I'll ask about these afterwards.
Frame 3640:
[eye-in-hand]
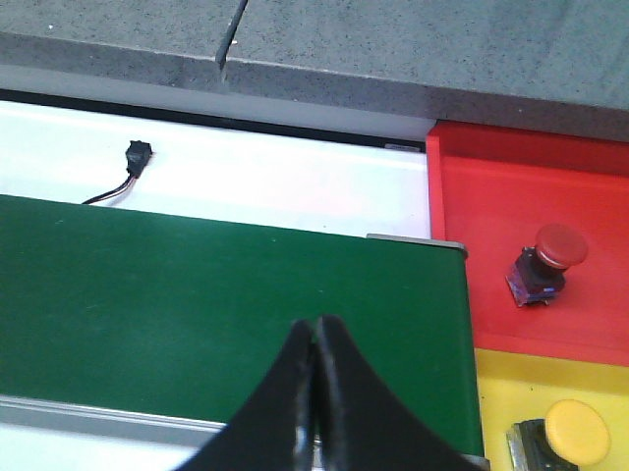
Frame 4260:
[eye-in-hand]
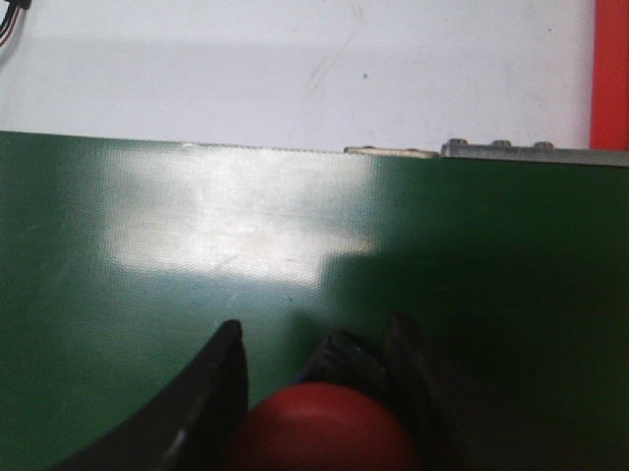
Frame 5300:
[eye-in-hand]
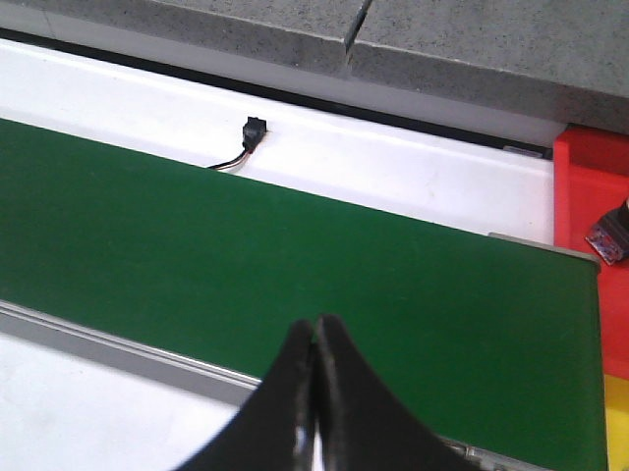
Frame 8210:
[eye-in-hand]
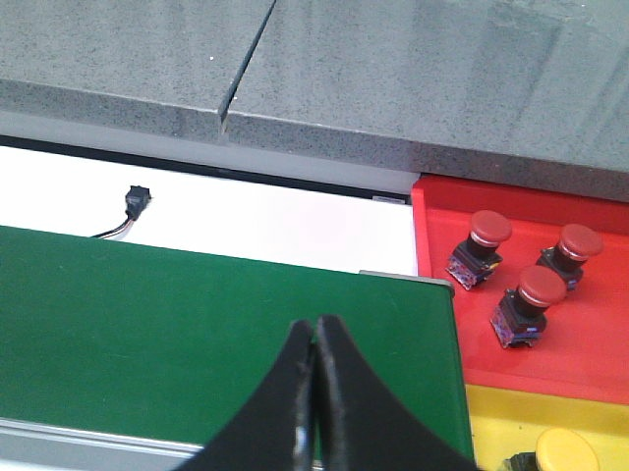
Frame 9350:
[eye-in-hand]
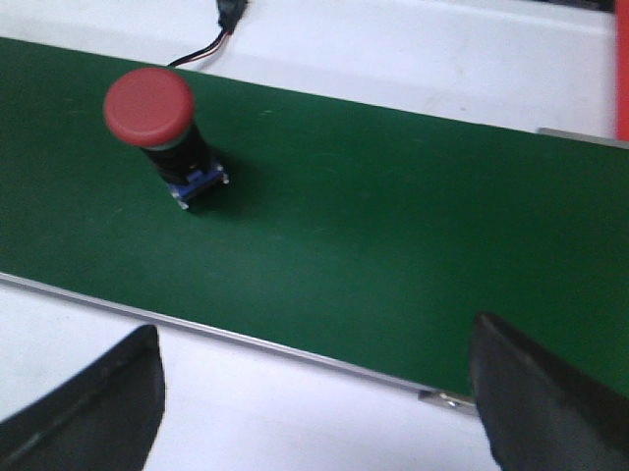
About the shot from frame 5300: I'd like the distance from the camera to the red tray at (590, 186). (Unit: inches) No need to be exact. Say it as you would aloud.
Nineteen inches
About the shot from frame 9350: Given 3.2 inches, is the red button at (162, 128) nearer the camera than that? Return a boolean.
False
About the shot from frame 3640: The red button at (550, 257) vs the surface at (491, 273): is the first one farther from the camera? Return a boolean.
False
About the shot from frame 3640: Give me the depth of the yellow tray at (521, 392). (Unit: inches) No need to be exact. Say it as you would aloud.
Fifteen inches
